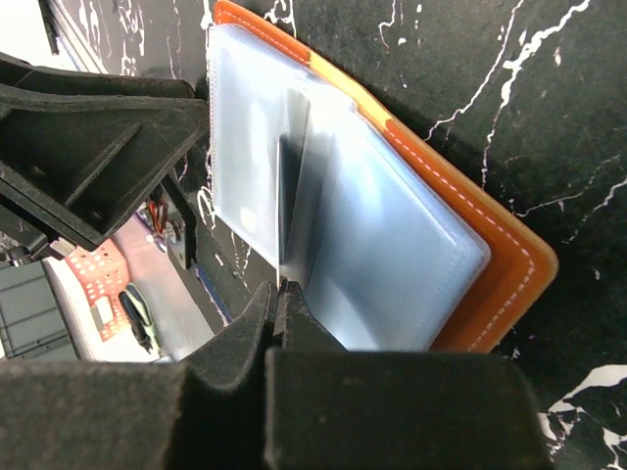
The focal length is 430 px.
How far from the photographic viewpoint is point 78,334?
2.061m

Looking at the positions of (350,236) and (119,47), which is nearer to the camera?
(350,236)

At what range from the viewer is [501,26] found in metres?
0.092

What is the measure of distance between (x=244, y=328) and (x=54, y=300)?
2.633 meters

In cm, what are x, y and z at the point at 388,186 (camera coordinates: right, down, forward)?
(2.0, -1.3, 11.7)

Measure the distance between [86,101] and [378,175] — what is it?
13.0 centimetres

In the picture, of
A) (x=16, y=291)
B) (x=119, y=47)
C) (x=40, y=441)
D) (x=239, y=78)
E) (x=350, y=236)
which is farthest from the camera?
(x=16, y=291)

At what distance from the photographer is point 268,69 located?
5.65 inches

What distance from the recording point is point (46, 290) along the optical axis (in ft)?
7.570

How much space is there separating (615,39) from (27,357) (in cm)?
263.8

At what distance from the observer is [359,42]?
0.127 meters

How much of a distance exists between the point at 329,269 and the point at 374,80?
0.208 feet

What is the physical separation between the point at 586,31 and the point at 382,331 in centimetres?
8.9

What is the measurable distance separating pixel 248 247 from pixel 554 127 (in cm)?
18.4

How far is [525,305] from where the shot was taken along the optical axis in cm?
10.1

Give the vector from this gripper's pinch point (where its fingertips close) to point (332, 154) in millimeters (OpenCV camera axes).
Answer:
(18, -44, -16)

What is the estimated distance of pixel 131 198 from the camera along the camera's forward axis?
0.199 metres

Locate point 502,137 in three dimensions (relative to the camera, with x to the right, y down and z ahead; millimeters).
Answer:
(44, -23, 101)

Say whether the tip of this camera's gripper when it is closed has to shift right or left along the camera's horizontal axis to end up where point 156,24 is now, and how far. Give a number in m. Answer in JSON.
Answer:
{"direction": "left", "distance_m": 0.081}

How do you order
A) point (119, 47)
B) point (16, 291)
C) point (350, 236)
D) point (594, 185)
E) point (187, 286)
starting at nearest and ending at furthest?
point (594, 185), point (350, 236), point (119, 47), point (187, 286), point (16, 291)

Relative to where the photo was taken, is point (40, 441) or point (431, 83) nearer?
point (40, 441)

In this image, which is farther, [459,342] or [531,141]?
[459,342]

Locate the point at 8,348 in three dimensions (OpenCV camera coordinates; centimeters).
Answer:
(-157.7, 58.5, 212.2)

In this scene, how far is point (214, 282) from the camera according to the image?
340mm

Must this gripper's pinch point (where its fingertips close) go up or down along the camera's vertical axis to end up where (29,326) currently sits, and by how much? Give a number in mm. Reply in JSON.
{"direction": "down", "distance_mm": 469}

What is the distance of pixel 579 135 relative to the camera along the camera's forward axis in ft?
0.286

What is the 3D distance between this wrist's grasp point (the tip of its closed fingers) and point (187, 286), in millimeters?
277
